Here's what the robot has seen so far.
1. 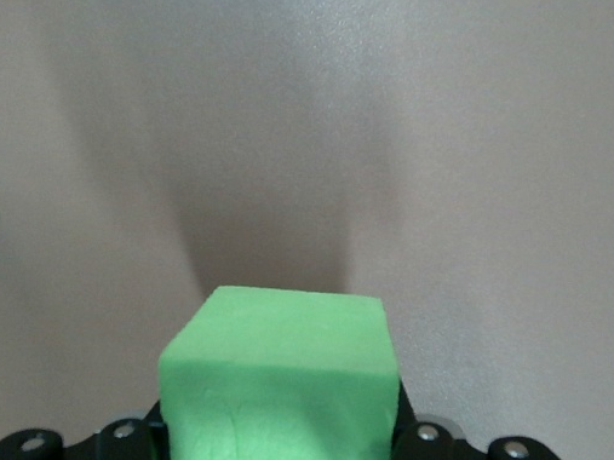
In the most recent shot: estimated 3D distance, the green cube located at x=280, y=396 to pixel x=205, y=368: 0.02 meters.
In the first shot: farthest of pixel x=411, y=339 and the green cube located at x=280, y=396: Pixel x=411, y=339.
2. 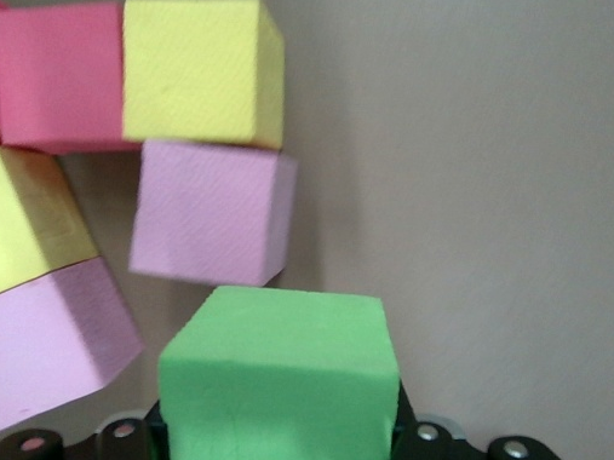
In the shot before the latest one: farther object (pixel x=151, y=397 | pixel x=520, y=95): Pixel x=151, y=397.
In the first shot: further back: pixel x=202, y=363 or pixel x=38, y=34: Pixel x=38, y=34.
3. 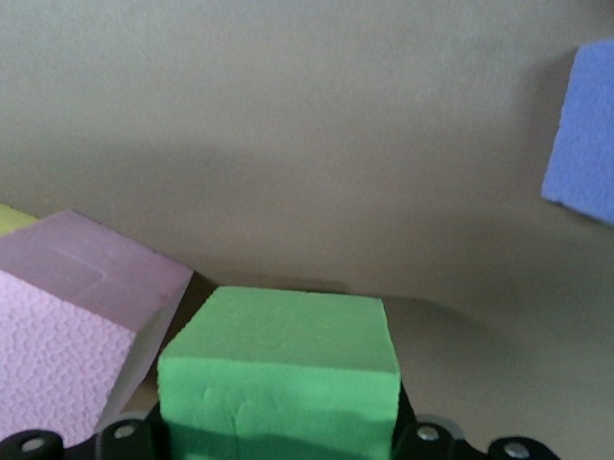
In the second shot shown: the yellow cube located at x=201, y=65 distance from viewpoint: 0.20 meters.
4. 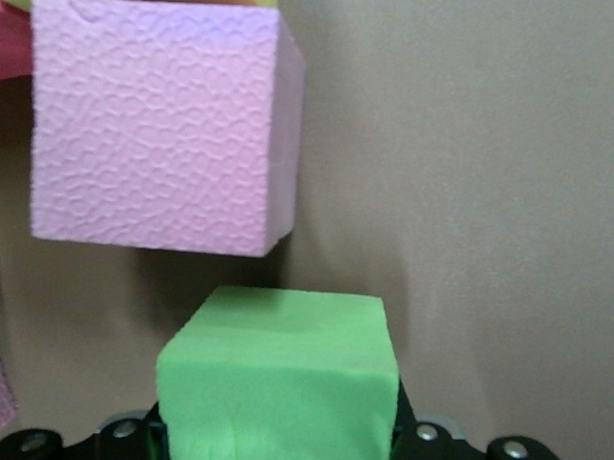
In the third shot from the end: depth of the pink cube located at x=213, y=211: 0.21 meters.
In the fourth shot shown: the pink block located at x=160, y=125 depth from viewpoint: 0.12 meters.
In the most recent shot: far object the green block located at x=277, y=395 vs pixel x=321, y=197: Pixel x=321, y=197.
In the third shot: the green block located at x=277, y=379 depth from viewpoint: 0.11 meters.
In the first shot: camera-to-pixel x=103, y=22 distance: 0.21 meters.
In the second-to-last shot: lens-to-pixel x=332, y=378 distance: 0.11 meters.
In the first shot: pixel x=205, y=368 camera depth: 0.12 meters.
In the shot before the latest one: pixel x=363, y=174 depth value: 0.19 meters.
